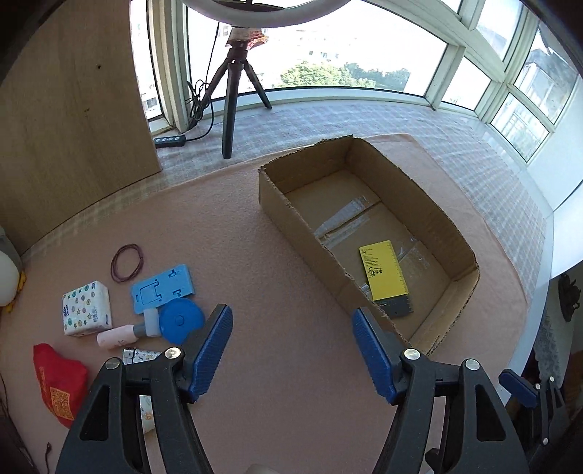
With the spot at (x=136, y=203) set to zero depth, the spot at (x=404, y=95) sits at 32.1 centimeters.
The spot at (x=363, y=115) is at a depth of 46.8 centimeters.
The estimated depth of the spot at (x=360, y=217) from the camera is 29.2 centimeters.
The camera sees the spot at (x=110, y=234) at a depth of 24.1 centimeters.
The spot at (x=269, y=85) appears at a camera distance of 42.4 centimeters.
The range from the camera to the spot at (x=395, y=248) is 27.6 centimeters.
